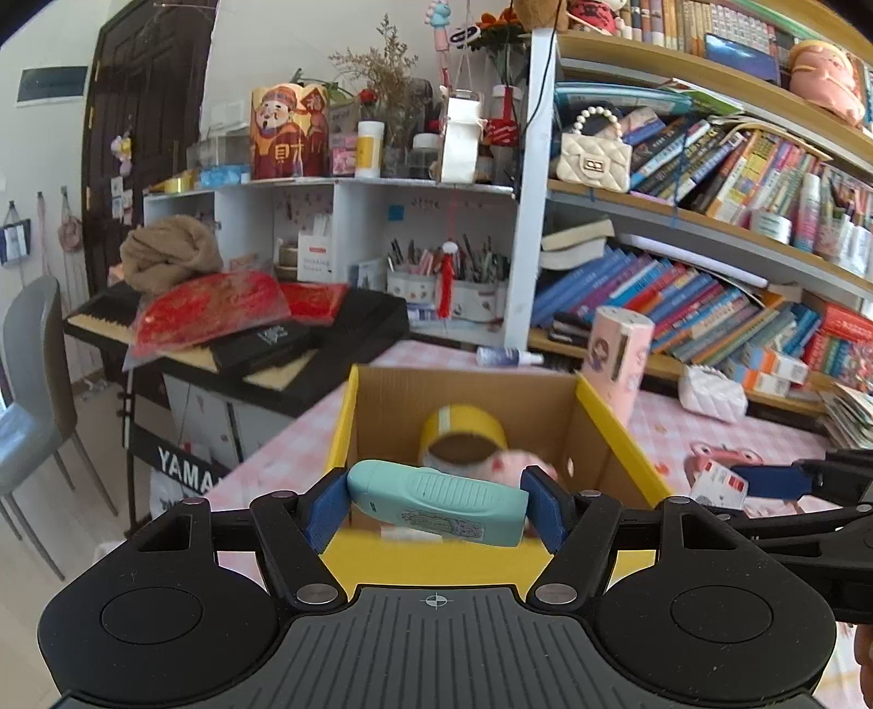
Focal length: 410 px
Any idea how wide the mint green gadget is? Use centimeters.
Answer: Approx. 2.0 centimetres.
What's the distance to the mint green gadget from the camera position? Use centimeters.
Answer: Approx. 12.3 centimetres.
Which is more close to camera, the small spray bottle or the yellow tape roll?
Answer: The yellow tape roll.
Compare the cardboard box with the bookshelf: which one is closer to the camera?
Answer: The cardboard box.
